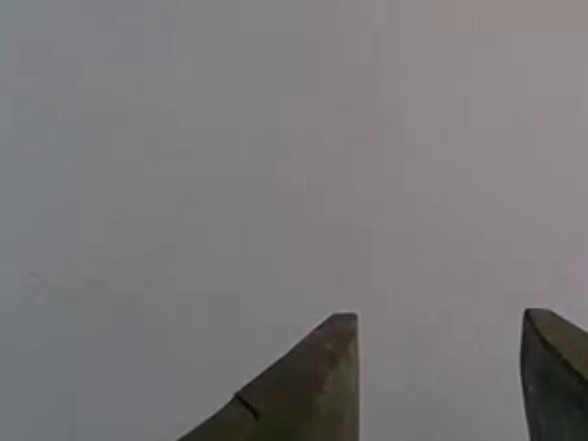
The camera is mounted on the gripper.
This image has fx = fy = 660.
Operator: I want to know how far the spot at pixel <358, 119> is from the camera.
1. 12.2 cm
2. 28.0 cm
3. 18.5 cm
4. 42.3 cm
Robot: 3.
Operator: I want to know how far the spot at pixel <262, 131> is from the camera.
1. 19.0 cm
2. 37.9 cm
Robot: 1.
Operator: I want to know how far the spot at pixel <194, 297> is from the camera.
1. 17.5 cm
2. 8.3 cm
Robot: 1.
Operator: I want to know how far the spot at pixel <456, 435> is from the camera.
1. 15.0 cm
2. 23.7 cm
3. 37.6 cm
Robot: 1.
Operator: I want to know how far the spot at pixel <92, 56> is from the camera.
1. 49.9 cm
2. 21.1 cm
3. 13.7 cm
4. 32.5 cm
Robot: 2.
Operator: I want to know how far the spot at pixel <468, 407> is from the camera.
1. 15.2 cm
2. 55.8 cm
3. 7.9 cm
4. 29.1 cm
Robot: 1.
